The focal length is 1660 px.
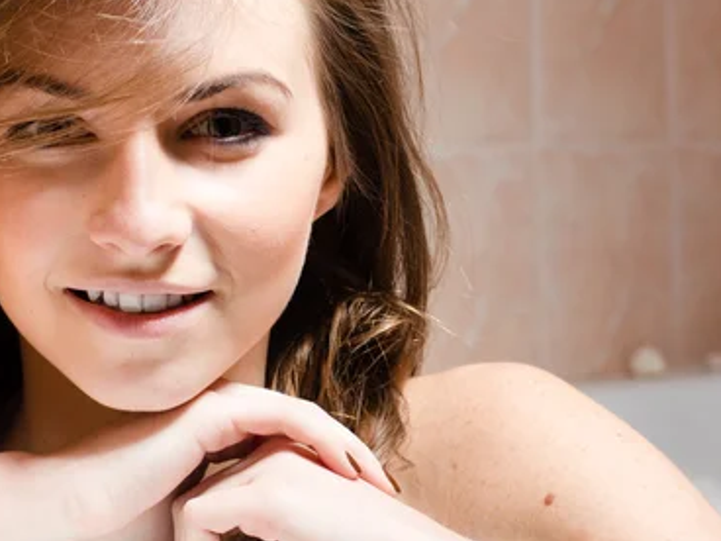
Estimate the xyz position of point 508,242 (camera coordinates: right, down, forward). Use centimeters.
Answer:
(20, -4, 226)

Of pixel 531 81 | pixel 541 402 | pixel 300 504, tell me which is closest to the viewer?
pixel 300 504

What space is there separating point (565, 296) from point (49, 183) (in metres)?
1.51

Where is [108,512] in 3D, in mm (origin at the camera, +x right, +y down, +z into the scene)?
(-138, 133, 917)

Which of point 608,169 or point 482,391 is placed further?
point 608,169

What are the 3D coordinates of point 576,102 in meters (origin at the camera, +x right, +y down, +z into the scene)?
(0.30, -0.24, 2.32)

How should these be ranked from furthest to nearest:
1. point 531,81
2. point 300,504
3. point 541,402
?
point 531,81, point 541,402, point 300,504

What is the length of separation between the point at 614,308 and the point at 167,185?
1.58m

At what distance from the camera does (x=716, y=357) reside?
8.06ft

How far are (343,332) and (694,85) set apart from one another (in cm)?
154

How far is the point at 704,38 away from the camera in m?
2.50

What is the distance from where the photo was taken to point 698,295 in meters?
2.51

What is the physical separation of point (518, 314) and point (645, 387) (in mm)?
200

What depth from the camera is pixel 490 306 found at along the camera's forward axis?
2243mm

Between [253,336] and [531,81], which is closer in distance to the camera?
[253,336]

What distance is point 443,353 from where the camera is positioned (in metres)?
2.18

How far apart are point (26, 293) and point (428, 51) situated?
1264 millimetres

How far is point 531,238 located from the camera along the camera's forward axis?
2.29 meters

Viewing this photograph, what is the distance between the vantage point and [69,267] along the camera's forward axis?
90cm

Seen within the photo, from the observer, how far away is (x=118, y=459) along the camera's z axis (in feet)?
3.02

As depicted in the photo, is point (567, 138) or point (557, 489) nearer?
point (557, 489)

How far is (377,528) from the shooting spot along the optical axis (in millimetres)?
841

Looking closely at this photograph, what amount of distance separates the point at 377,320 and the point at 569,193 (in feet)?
4.25
